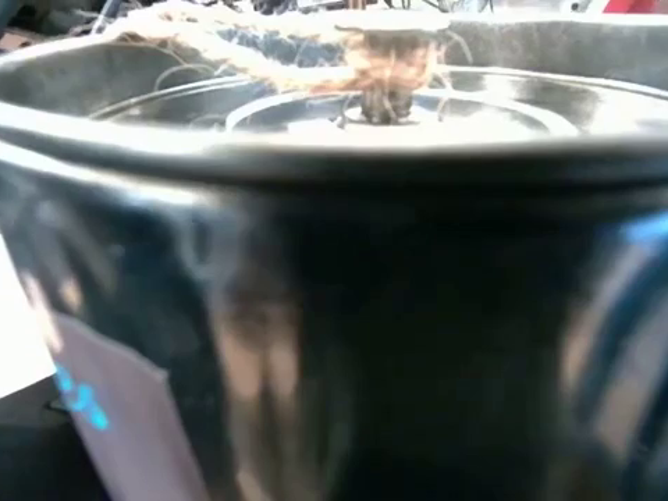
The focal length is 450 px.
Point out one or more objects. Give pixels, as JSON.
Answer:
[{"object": "silvery cup", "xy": [340, 265]}]

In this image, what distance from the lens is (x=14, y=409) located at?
0.058 m

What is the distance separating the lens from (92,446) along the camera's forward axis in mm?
62

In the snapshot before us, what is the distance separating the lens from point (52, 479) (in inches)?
2.15

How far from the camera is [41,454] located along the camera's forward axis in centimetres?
5.2

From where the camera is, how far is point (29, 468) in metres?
0.051
